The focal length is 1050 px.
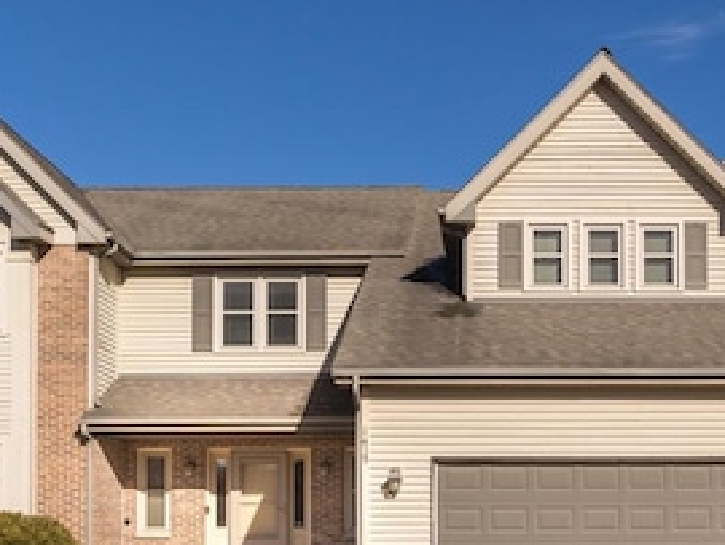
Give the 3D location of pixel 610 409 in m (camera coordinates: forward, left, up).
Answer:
(14.32, -3.49, -1.92)

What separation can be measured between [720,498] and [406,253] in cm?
737

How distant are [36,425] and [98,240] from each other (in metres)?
3.12

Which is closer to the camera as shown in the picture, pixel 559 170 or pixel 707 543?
pixel 707 543

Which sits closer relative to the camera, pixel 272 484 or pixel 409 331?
pixel 409 331

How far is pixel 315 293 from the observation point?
1896 centimetres

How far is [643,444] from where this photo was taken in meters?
14.2

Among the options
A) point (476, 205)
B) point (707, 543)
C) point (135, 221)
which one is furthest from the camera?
point (135, 221)

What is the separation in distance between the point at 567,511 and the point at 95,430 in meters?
7.76

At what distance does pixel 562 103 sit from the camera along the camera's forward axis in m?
16.5

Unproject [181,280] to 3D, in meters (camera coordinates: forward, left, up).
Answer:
(19.27, 3.19, -0.18)

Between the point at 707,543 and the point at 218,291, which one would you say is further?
the point at 218,291

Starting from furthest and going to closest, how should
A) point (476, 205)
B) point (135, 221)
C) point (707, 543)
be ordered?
1. point (135, 221)
2. point (476, 205)
3. point (707, 543)

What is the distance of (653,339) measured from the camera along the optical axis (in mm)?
14884

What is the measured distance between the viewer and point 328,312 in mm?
18886

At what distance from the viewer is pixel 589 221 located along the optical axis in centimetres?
1640

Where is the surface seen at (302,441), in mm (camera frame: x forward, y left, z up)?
(18056, 1020, -2928)

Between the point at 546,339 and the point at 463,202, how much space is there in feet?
8.80

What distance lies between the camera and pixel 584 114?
54.5ft

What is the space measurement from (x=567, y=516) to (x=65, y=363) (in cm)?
840

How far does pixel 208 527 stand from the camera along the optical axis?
18.1 metres

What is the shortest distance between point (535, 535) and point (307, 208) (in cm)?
930

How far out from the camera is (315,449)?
18.1m
